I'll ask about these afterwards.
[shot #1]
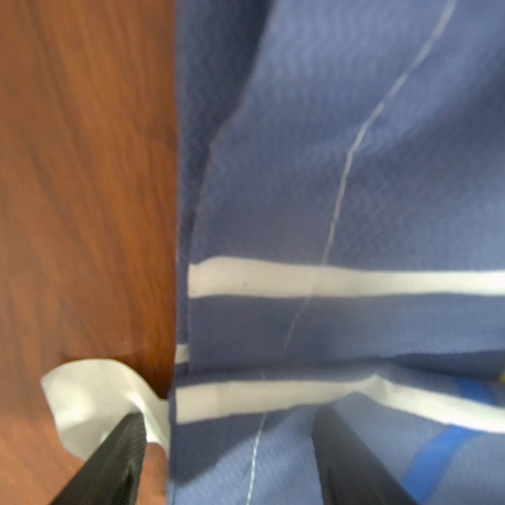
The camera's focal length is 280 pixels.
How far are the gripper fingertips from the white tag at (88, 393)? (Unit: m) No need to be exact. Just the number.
0.05
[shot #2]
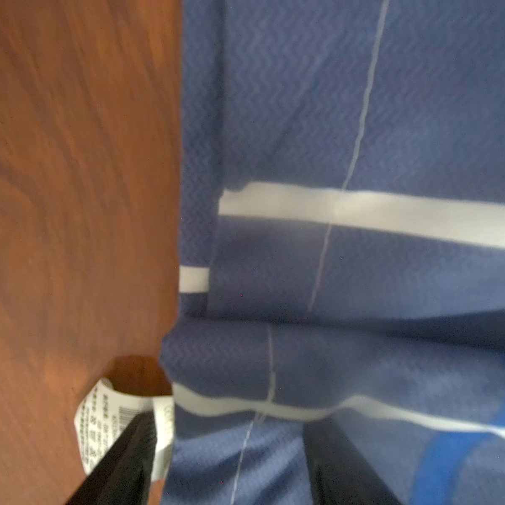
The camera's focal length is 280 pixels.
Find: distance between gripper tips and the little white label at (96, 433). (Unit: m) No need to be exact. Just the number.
0.06
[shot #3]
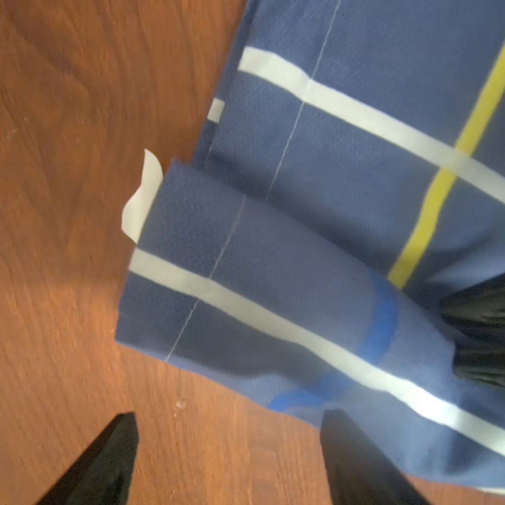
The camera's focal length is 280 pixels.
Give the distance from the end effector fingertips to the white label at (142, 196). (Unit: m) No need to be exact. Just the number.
0.10
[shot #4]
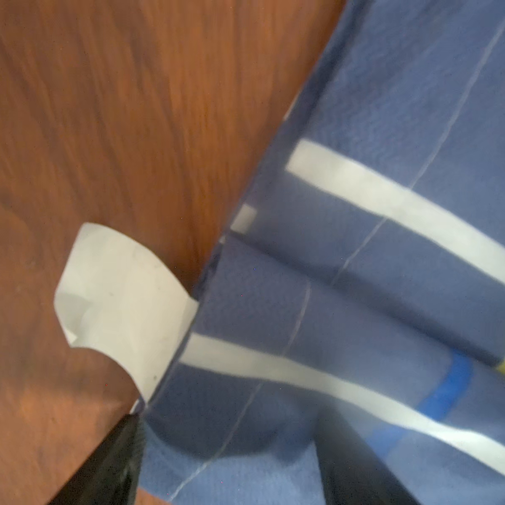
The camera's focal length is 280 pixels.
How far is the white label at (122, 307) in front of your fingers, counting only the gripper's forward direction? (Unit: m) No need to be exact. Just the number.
0.01
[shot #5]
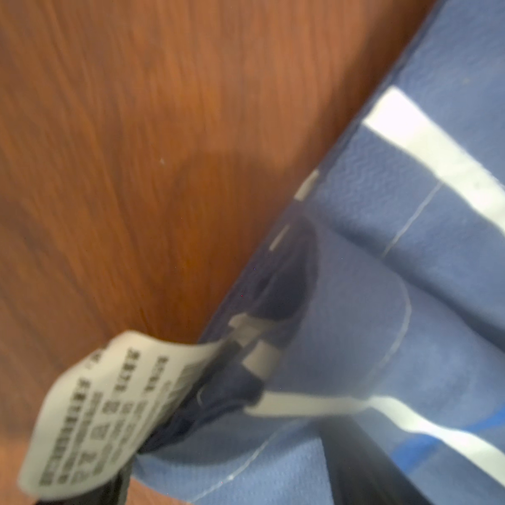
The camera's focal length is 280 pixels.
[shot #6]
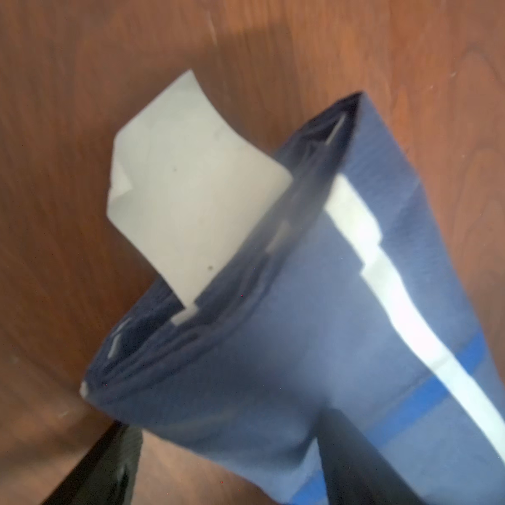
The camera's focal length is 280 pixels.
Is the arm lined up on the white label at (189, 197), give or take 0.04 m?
No
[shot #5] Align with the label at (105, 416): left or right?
left
